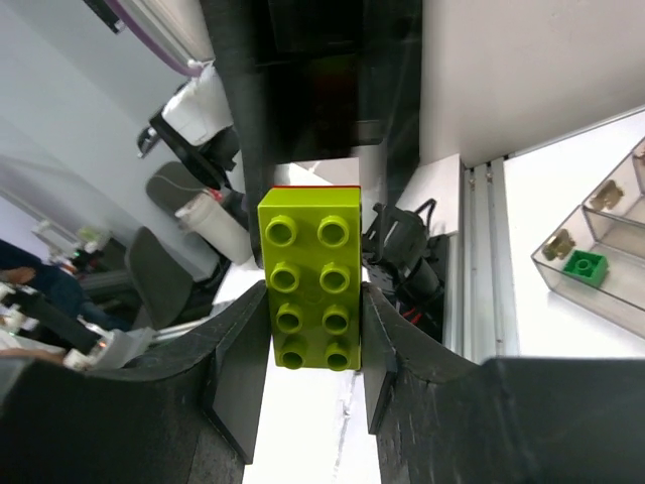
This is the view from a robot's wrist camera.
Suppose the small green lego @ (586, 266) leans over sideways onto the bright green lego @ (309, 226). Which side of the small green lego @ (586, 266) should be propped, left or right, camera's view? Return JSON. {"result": "left"}
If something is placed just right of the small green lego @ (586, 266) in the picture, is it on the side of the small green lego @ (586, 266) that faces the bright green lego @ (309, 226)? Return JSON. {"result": "no"}
